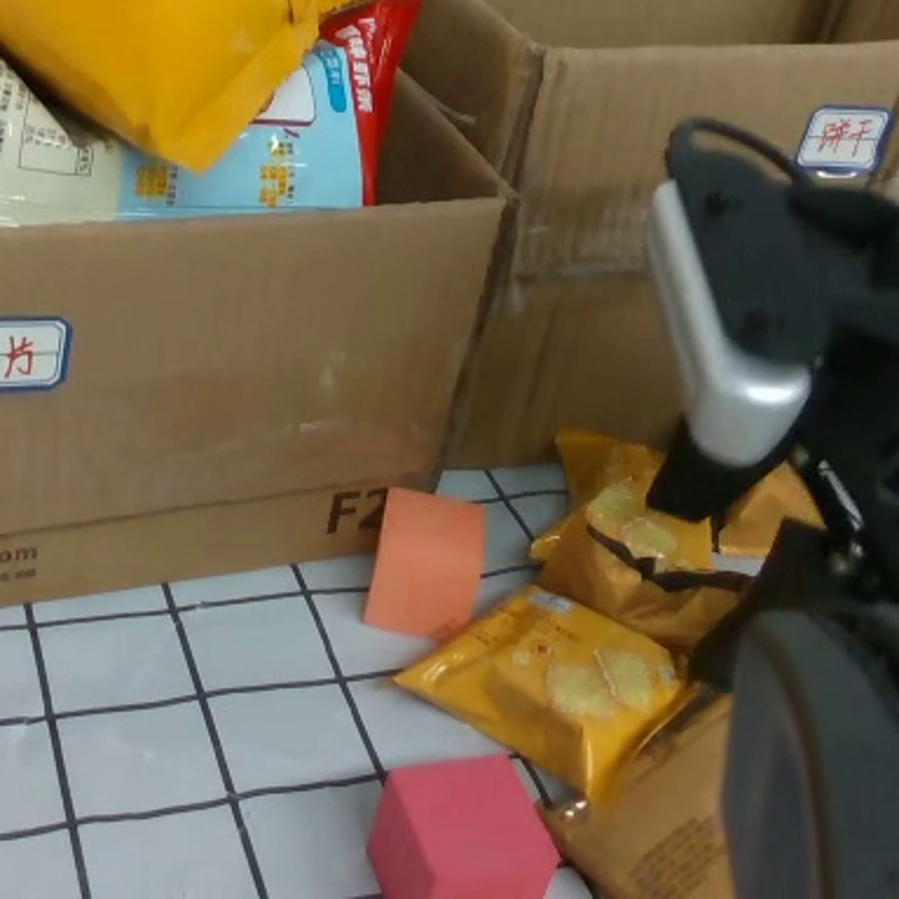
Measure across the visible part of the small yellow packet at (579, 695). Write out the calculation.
Actual span ≈ 6.8 cm
Endpoints: (465, 627), (648, 736)
Apparent span = √((648 - 465)² + (736 - 627)²) = 213 px
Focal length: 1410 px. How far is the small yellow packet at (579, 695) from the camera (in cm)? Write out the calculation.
Distance = focal length × actual span / apparent span = 1410 × 6.8 / 213 = 45.0 cm
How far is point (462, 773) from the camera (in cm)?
40.9
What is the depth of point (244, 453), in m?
0.483
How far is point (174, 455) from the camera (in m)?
0.472
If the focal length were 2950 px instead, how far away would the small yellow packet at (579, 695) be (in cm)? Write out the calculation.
Distance = focal length × actual span / apparent span = 2950 × 6.8 / 213 = 94.2 cm
